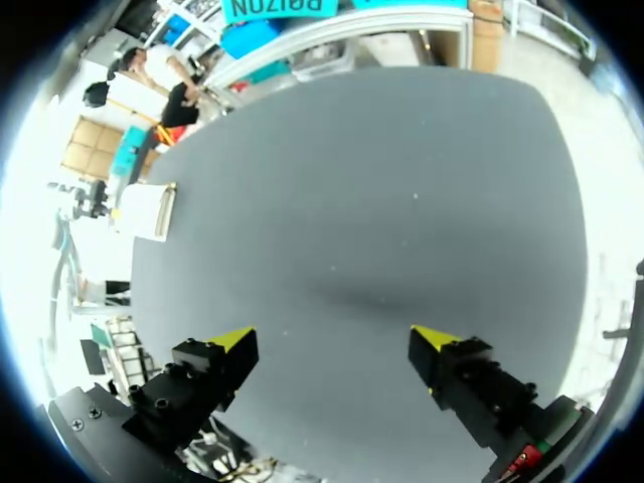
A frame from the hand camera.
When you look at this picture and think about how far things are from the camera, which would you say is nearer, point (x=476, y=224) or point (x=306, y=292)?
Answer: Point (x=476, y=224).
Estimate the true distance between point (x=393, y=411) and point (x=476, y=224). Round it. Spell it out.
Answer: Twenty-three centimetres.
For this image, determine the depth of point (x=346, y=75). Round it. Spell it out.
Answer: Twenty-seven centimetres.
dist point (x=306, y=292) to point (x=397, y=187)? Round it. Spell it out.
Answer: Sixteen centimetres.
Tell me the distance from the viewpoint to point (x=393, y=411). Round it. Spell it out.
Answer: Nineteen centimetres.
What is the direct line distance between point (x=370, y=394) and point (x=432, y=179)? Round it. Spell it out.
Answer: Twenty-five centimetres.
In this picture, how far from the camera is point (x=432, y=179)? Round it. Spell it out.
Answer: Twenty-one centimetres.
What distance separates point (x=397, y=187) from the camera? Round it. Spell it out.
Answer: Twenty-two centimetres.
